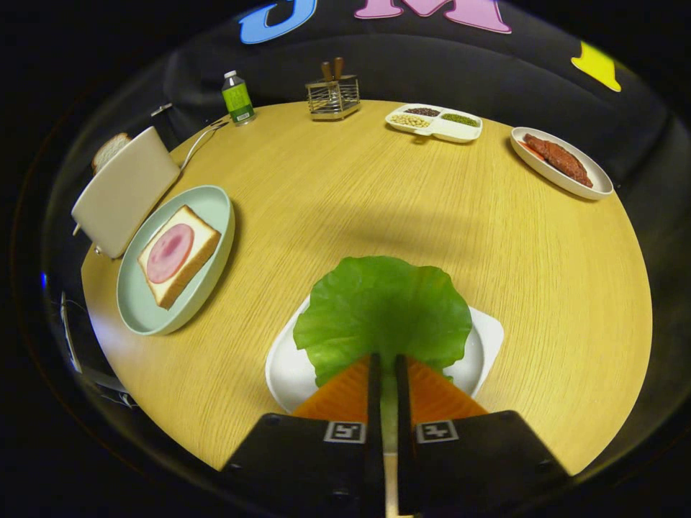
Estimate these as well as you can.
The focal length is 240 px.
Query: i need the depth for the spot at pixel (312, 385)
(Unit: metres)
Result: 0.149 m
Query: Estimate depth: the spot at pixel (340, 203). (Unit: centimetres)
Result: 25.6 cm
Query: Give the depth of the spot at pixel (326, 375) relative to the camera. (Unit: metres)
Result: 0.137 m
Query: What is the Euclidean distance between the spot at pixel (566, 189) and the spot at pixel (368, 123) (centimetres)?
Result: 35.7 cm
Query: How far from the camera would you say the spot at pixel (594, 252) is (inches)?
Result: 6.0 in
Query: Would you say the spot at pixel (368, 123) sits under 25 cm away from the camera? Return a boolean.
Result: false
